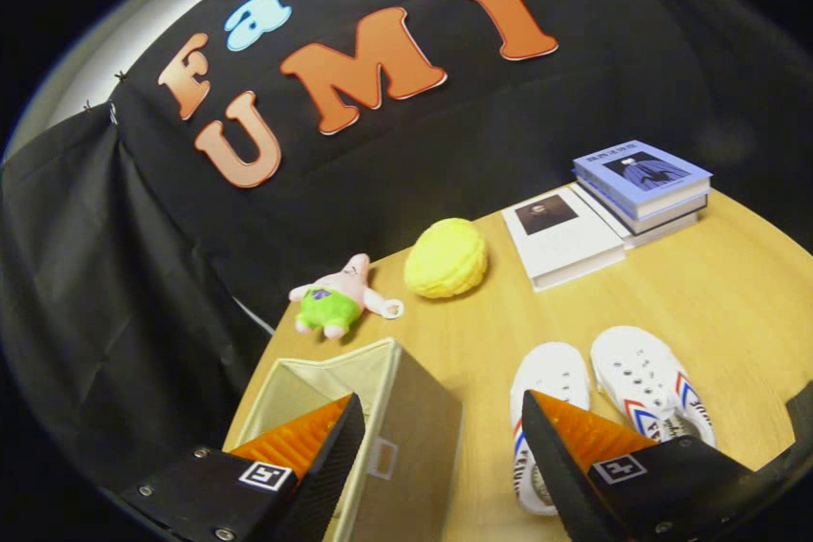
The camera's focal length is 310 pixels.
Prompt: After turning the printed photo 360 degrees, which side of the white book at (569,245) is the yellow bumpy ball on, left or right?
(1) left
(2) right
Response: (1) left

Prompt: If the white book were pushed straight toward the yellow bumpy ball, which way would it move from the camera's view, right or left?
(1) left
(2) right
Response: (1) left

